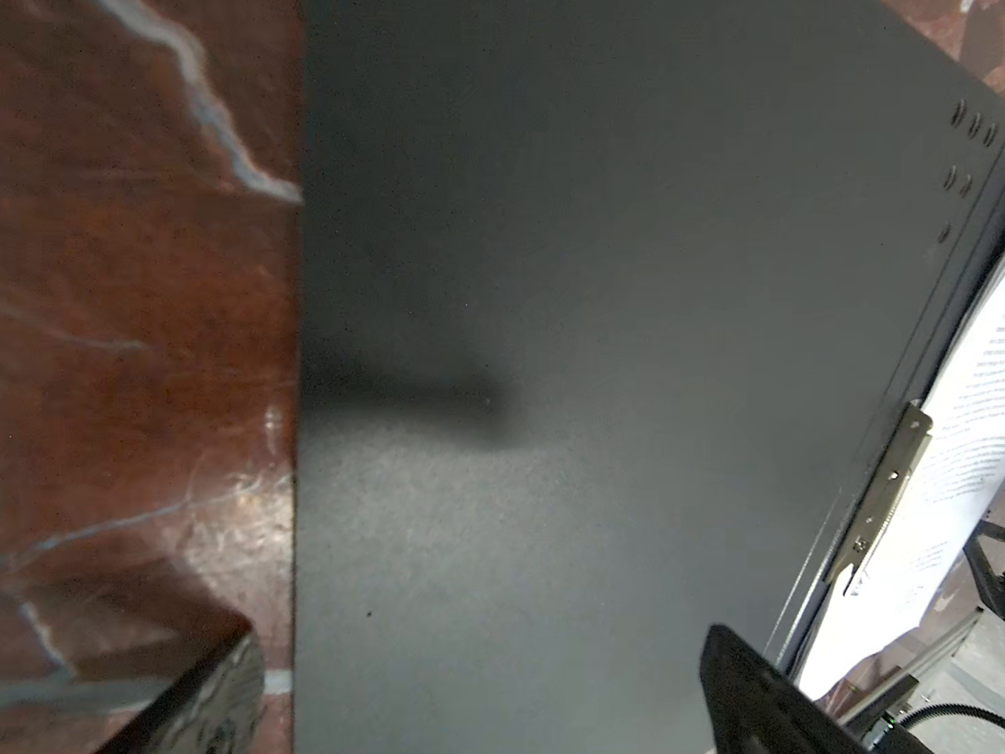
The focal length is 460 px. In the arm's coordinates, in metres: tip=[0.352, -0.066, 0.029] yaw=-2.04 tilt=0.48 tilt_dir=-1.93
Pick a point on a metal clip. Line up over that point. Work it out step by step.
Metal clip: pixel (911, 437)
Where the gripper would land: (434, 580)
Gap right in the image ≈ 0.242 m
Gap up in the image ≈ -0.024 m (as if seen from straight overhead; perspective puts the point's pixel above the landing spot)
Image right, in the arm's axes = (cos(yaw), sin(yaw)) = (cos(-2.04), sin(-2.04)) = (-0.452, -0.892)
Image up, in the arm's axes = (-sin(yaw), cos(yaw)) = (0.892, -0.452)
Move = gap right × image right + gap up × image up = 0.242 × (-0.452, -0.892) + (-0.024) × (0.892, -0.452) = (-0.131, -0.205) m
New position = tip + move = (0.352, -0.066) + (-0.131, -0.205) = (0.221, -0.271) m
Distance to move = √((-0.131)² + (-0.205)²) = 0.243 m
Lined up to begin with (within 0.02 m)? 0.243 ≥ 0.02, so no
